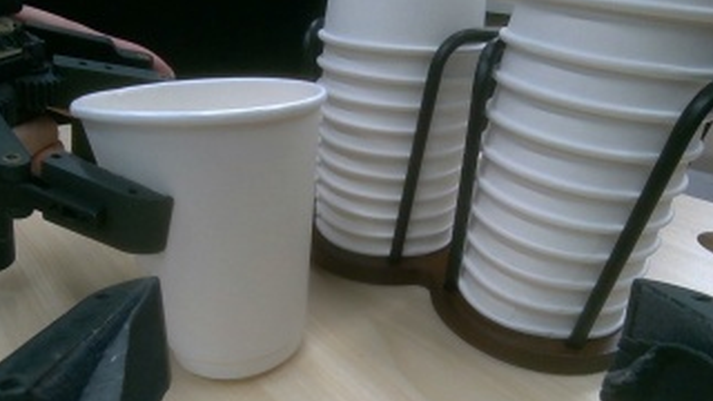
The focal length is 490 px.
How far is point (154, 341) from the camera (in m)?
0.080
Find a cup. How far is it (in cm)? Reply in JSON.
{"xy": [212, 139], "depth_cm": 14.9}
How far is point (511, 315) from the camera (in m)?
0.218
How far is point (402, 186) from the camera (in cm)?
25.0
